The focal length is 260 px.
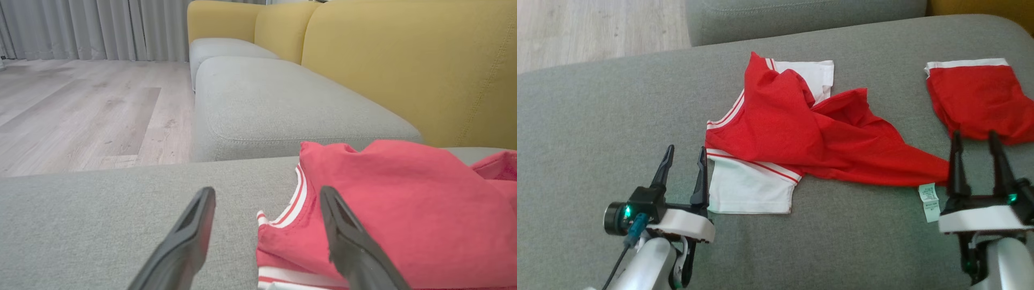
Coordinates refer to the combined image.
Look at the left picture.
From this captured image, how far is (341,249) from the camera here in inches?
3.09

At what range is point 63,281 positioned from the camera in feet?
0.57

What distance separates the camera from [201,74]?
1226 millimetres

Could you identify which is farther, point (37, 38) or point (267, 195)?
point (37, 38)

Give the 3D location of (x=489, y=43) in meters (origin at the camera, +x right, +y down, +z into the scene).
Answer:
(0.520, -0.230, 0.582)

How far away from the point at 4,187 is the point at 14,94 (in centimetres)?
207.0

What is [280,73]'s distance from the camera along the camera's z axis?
1.05m

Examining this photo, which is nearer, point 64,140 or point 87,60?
point 64,140

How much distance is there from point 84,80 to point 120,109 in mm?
942

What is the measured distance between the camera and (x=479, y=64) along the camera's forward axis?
23.63 inches

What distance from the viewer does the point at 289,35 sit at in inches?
67.52

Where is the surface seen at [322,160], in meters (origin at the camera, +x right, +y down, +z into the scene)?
(0.062, 0.015, 0.253)

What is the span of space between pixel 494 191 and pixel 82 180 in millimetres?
412

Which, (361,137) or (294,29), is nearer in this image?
(361,137)

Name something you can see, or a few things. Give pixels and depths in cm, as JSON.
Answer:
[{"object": "garment", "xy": [405, 221], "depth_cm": 18.3}]

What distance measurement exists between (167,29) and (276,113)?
3129mm

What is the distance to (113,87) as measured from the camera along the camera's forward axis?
6.973ft

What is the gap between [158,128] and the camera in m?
1.42
